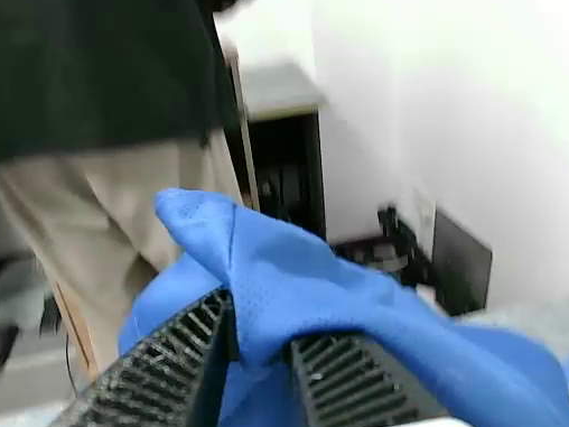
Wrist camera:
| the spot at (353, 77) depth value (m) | 1.561 |
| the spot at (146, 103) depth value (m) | 0.604 |
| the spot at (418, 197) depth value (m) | 1.524 |
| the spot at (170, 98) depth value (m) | 0.615 |
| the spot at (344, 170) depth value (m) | 1.693 |
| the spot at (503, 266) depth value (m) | 1.174 |
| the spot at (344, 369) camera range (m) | 0.097 |
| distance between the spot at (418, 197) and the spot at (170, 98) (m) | 1.060 |
